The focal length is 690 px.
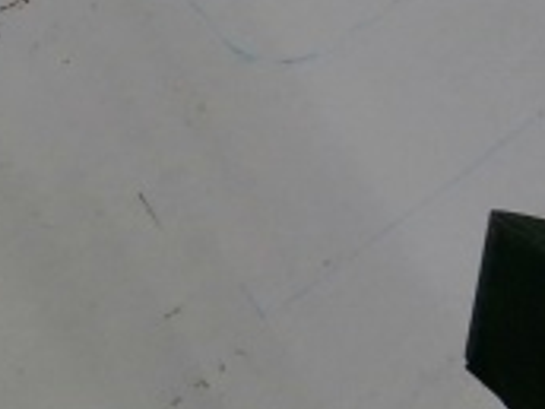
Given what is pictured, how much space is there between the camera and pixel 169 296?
0.837 feet

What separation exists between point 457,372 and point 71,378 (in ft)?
0.48

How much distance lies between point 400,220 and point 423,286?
27 mm

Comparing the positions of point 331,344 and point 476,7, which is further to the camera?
point 476,7

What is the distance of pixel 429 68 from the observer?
1.002ft

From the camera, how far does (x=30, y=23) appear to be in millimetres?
258

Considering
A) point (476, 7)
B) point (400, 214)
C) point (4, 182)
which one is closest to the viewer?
point (4, 182)

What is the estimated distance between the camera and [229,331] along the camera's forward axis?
260mm

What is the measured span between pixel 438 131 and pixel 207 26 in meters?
0.10

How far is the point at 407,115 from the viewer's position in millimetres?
298

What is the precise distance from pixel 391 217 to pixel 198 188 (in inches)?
3.06

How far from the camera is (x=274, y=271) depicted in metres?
0.27

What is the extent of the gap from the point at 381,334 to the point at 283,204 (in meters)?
0.06

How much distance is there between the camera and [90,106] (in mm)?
259

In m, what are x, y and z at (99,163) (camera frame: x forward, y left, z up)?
(0.256, 0.065, 0.016)

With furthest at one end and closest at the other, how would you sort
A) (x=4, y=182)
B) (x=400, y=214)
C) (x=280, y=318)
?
(x=400, y=214)
(x=280, y=318)
(x=4, y=182)

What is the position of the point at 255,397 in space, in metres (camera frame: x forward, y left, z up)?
(0.258, 0.007, -0.071)

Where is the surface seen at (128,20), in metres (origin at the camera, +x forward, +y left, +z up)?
(0.270, 0.057, 0.074)

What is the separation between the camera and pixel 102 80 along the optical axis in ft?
0.86

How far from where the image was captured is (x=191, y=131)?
0.27 metres

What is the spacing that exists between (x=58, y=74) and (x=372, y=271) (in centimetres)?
14.3

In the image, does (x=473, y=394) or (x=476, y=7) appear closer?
(x=473, y=394)

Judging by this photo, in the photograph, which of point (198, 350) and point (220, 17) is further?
point (220, 17)
